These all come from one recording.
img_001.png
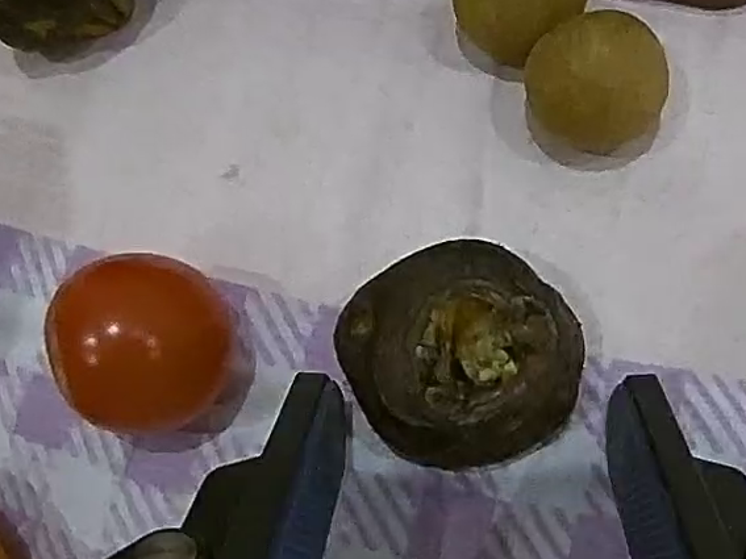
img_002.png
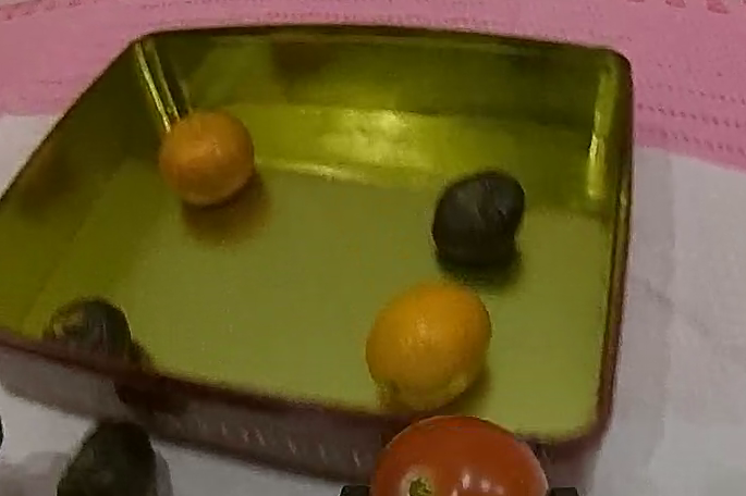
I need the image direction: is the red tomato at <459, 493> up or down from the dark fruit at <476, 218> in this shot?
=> down
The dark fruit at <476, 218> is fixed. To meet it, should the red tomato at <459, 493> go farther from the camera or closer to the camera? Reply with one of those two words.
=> farther
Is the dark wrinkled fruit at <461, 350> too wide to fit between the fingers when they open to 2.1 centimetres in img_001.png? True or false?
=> true
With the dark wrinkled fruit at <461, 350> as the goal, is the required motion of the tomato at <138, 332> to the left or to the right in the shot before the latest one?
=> right
